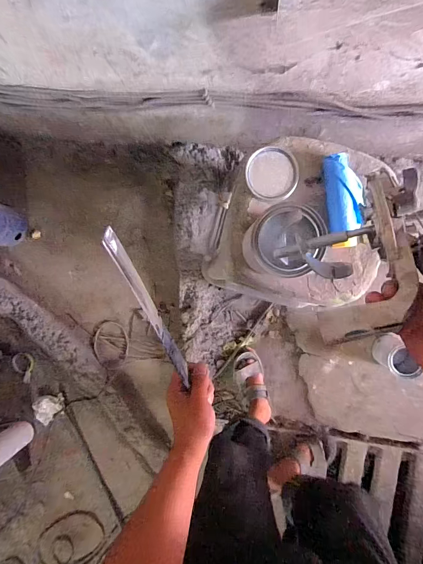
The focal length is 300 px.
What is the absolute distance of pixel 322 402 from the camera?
111.3 centimetres

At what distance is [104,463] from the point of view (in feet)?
4.057

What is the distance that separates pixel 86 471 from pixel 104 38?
146.9 centimetres

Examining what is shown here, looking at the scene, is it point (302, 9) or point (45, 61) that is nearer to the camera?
point (302, 9)

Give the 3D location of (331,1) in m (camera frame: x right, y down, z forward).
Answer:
(0.190, -0.444, 0.478)

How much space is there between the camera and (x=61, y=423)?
1259mm

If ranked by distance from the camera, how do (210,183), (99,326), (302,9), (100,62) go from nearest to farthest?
(302,9), (100,62), (210,183), (99,326)

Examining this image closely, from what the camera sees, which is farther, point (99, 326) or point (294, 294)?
point (99, 326)

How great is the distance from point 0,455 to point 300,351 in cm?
117.1

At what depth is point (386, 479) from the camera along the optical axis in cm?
112.0

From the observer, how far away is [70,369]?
3.821ft

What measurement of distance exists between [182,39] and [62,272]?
0.938 m

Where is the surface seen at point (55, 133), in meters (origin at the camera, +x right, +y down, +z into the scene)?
(-0.589, -0.560, 1.139)

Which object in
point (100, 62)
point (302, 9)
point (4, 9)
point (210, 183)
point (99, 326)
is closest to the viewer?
point (302, 9)

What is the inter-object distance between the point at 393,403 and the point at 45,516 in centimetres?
145.0

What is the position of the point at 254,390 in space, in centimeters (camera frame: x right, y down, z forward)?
(15.0, 38.0, 105.7)

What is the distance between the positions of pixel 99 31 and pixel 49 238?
82.7 centimetres

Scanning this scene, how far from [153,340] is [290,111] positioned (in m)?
0.893

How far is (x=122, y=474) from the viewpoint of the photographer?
4.024 ft

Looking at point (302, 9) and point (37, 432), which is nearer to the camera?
point (302, 9)

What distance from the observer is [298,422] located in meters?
1.133

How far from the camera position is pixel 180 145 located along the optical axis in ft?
3.486

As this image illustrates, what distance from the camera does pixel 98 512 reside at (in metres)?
1.232
